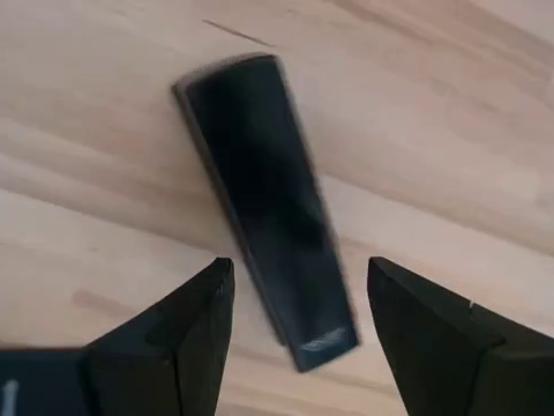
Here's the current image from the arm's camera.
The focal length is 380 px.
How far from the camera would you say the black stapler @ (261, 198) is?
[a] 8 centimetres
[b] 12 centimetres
b
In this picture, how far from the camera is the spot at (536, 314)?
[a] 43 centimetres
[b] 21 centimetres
b
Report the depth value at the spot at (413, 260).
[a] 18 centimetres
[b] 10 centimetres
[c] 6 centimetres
a
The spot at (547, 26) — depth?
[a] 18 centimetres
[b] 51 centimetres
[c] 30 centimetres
a
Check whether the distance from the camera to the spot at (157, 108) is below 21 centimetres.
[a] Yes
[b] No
a
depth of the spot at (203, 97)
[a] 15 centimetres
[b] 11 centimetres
b
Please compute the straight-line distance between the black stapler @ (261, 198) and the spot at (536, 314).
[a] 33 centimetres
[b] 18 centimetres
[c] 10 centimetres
b
